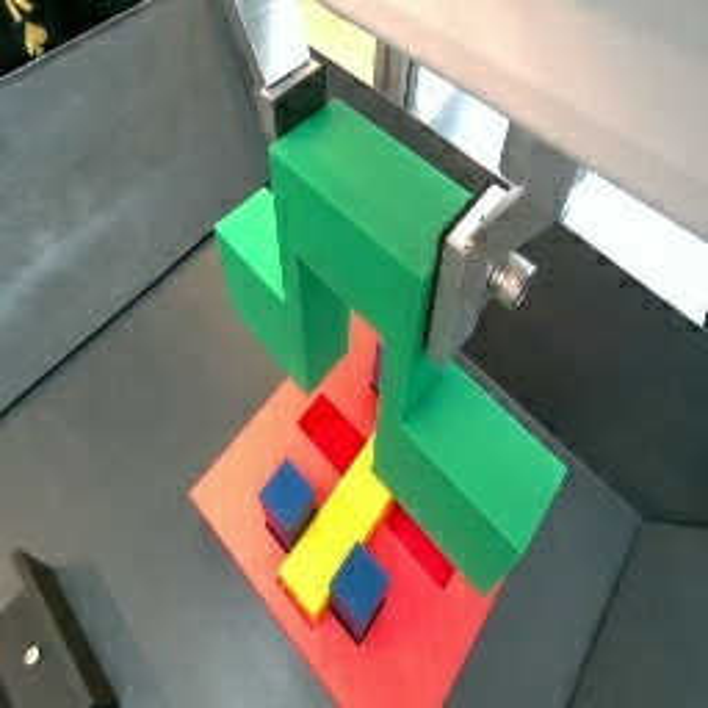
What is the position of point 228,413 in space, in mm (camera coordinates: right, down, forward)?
(-126, 48, 460)

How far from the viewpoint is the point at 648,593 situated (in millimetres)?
367

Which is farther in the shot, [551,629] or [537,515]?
[551,629]

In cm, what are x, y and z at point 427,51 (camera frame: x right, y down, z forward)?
(1.5, -4.1, 7.8)

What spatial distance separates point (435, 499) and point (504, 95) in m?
0.12

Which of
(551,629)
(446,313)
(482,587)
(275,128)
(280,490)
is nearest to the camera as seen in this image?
(446,313)

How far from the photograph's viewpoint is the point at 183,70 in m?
0.54

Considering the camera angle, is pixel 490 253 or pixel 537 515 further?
pixel 537 515

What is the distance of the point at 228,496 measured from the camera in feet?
1.21

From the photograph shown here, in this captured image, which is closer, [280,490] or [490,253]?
[490,253]

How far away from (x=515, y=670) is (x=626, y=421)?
192 mm

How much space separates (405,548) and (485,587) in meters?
0.19

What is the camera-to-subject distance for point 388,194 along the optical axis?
0.13m

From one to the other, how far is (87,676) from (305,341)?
0.29m

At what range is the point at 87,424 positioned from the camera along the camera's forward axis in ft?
1.48

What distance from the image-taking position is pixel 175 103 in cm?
53.5

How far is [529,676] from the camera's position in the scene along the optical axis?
36.1cm

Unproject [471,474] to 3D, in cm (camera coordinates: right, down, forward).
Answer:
(4.4, 3.2, 15.2)

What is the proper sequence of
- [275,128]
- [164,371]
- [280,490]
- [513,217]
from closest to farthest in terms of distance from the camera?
[513,217] → [275,128] → [280,490] → [164,371]

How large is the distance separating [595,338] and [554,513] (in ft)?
0.45

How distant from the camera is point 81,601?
381 mm

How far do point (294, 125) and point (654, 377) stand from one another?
0.35 m

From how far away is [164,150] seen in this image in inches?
20.88
